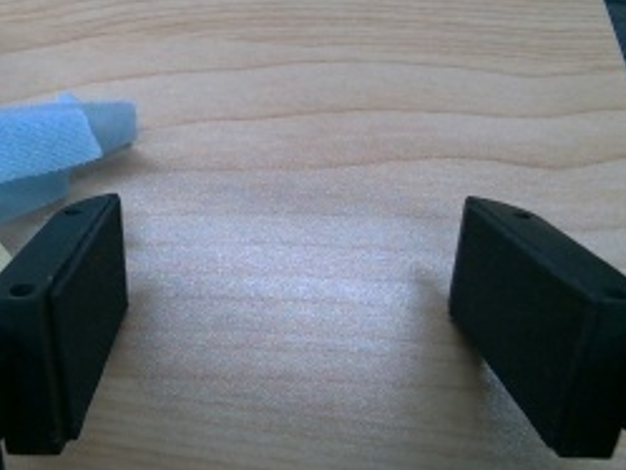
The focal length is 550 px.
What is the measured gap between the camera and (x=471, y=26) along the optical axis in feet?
0.478

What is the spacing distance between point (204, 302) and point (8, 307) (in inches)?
1.91

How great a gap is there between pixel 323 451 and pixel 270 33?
99mm

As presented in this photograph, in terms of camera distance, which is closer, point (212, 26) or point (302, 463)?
point (302, 463)

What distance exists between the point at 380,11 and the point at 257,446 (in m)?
0.111

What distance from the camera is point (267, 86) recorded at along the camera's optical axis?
0.426 ft

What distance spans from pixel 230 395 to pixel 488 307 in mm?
46

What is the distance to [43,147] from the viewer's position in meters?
0.089

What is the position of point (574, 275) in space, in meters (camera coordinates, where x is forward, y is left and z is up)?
(0.072, -0.032, -0.005)

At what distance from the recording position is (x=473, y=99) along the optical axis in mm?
135

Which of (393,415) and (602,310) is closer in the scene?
(602,310)

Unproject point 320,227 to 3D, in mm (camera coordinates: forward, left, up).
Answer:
(115, -1, 2)

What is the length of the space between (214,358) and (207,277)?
0.016 m

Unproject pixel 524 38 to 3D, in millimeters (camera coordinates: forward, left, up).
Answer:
(145, -53, 50)

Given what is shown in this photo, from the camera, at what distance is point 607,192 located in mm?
126

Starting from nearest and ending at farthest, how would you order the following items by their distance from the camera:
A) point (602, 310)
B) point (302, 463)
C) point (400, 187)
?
point (602, 310) < point (302, 463) < point (400, 187)

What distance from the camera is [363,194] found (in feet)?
0.391

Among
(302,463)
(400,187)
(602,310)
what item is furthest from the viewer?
(400,187)

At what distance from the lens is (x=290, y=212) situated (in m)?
0.115

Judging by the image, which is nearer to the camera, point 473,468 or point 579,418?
point 579,418

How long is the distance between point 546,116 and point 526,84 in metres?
0.010

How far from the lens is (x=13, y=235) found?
9.5 centimetres

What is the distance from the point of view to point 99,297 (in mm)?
76
